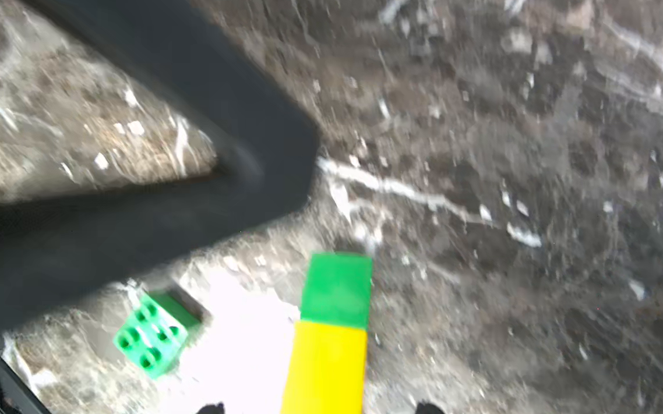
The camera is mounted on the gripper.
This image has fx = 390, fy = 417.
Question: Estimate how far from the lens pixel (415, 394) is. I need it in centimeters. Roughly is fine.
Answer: It's 21cm away.

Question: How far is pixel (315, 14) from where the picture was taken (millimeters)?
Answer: About 243mm from the camera.

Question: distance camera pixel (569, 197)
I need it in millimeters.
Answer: Roughly 215mm.

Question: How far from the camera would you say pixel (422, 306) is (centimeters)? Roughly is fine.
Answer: 22cm.

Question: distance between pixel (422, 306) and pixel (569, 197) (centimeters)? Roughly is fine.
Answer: Just about 10cm.

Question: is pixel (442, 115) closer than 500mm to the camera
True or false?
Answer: True

